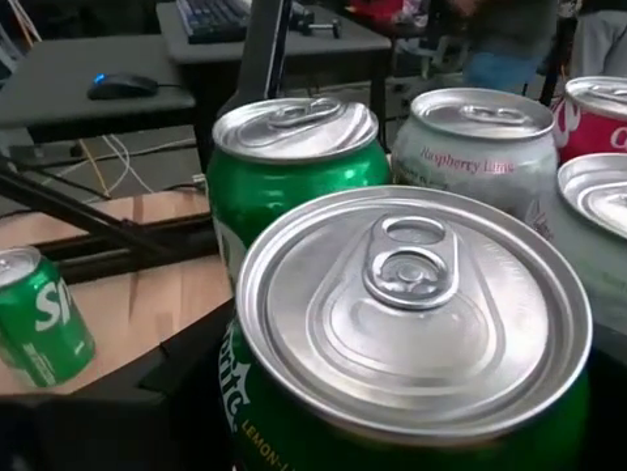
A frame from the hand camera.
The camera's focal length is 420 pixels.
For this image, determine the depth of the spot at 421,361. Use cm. 6.1cm, roughly.
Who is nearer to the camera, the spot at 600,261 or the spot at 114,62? Pretty sure it's the spot at 600,261.
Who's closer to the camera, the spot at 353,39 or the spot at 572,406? The spot at 572,406 is the nearer one.
